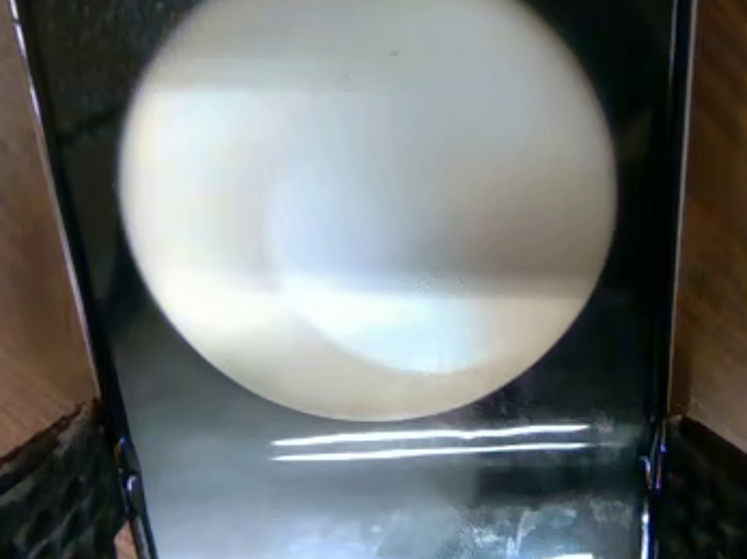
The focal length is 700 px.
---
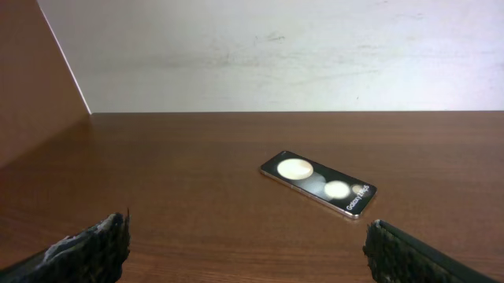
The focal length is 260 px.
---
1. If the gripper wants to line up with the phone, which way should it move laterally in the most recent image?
right
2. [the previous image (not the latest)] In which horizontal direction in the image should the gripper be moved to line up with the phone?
right
